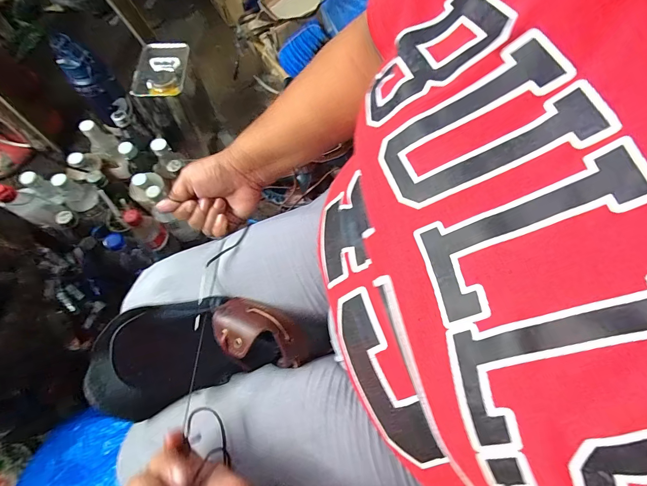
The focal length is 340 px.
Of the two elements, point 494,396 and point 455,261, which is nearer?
point 494,396

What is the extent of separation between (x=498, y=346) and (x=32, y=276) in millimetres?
634

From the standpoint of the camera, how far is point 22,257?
0.501 metres

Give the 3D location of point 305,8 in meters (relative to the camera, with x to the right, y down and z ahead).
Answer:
(-0.050, -0.665, 0.954)

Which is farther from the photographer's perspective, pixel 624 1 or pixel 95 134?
pixel 95 134

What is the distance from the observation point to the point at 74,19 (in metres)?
1.153

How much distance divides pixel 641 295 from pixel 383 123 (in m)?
0.127

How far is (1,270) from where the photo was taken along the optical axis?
46.8cm

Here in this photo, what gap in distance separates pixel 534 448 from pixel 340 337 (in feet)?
0.464

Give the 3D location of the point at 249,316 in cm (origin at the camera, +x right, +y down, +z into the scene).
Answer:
(-6.9, 6.9, 31.4)

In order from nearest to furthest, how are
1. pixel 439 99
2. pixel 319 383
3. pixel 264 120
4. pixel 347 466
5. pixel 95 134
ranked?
pixel 439 99 → pixel 347 466 → pixel 319 383 → pixel 264 120 → pixel 95 134

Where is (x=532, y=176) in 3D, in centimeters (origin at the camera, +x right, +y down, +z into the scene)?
(8.3, -2.6, 13.4)

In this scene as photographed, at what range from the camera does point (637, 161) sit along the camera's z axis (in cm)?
11.1

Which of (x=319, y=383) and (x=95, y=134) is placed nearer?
(x=319, y=383)

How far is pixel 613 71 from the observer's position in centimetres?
11.7

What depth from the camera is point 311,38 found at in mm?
724

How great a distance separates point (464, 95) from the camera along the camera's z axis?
0.149 metres

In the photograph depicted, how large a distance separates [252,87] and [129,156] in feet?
1.482

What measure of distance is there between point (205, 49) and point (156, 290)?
1013 millimetres

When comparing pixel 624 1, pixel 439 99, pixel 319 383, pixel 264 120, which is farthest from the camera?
pixel 264 120

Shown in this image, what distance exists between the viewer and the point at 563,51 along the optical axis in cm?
12.5

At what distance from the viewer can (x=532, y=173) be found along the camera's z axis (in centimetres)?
13.4

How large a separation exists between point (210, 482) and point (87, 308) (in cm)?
60.5
